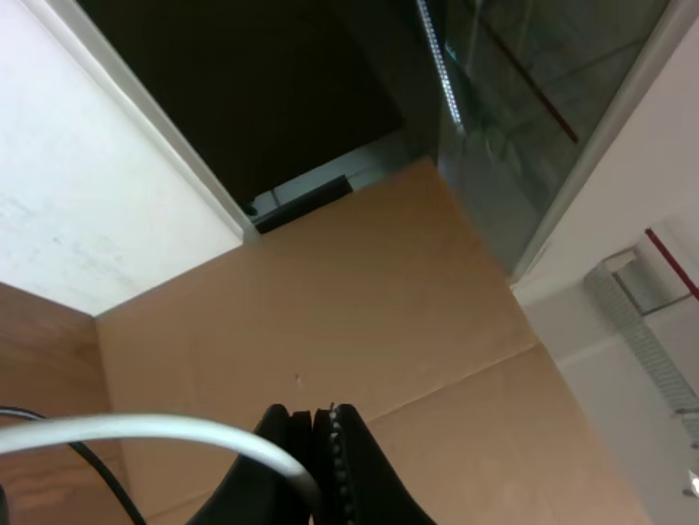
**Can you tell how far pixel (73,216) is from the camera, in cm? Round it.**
67cm or so.

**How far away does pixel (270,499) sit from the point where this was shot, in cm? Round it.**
About 6cm.

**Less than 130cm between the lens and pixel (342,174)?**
Yes

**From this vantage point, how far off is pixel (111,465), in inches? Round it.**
The camera is 32in from pixel (111,465).

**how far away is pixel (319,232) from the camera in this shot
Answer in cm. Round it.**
Approximately 92cm.

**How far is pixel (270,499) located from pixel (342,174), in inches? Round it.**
Around 36in.

